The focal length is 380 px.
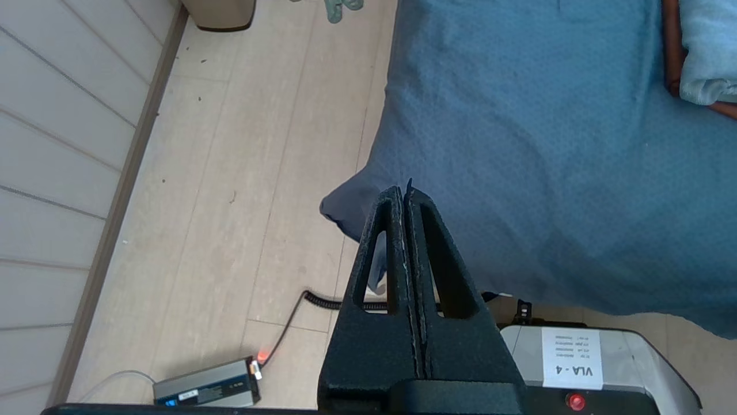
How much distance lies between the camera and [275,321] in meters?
0.899

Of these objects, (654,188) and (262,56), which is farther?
(262,56)

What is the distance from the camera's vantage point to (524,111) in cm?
36.8

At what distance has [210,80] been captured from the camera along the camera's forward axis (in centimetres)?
101.8

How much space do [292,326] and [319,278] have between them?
0.132 metres

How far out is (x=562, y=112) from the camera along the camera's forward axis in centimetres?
36.6

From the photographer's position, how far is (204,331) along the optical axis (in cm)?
89.8

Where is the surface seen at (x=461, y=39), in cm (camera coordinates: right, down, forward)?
(9.2, -17.2, 37.5)

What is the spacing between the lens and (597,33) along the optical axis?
14.51 inches

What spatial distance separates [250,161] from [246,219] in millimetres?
153

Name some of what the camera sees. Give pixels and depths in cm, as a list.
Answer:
- garment (705, 52): 33.6 cm

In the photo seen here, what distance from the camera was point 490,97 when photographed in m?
0.370

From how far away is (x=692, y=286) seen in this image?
387mm

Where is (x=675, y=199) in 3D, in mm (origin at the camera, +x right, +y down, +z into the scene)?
(293, -11, 356)

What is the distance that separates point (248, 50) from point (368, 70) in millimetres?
336

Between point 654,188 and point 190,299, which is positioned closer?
point 654,188

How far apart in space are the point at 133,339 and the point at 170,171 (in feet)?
1.391
